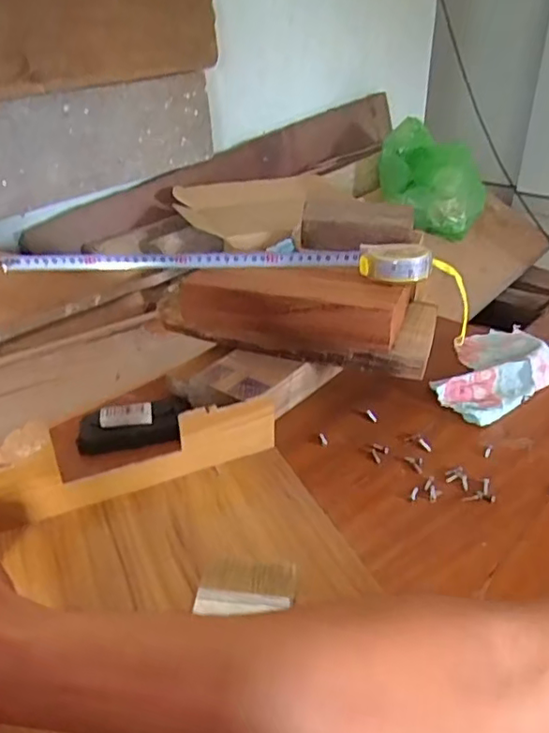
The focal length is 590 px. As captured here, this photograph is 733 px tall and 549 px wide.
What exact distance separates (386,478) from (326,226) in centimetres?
30.6

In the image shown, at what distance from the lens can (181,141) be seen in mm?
1279

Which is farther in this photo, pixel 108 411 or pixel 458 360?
pixel 458 360

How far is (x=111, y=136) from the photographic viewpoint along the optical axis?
46.09 inches

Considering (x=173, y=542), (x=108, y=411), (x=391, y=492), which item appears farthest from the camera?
(x=108, y=411)

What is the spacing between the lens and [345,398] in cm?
65.0

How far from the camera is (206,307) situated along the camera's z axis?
607 mm

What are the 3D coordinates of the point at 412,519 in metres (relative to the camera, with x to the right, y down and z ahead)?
(0.115, 0.128, 0.490)

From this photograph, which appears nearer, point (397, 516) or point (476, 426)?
point (397, 516)

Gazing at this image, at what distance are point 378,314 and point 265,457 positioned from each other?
172mm

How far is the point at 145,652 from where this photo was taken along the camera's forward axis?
0.942 ft

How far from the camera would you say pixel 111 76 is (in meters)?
1.18

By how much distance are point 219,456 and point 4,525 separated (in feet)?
0.61

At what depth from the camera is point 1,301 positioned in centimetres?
101.2

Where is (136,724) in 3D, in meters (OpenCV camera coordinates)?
(-0.067, 0.172, 0.283)

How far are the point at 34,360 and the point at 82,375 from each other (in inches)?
3.62

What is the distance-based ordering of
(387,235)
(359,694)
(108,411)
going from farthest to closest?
(387,235), (108,411), (359,694)

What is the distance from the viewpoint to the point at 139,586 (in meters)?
0.43

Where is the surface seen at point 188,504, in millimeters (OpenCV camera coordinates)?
(-74, 119, 507)

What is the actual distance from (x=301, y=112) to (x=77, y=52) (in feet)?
3.83

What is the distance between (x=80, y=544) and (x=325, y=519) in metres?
0.20

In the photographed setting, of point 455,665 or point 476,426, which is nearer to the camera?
point 455,665

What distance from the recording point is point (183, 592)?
0.43 m
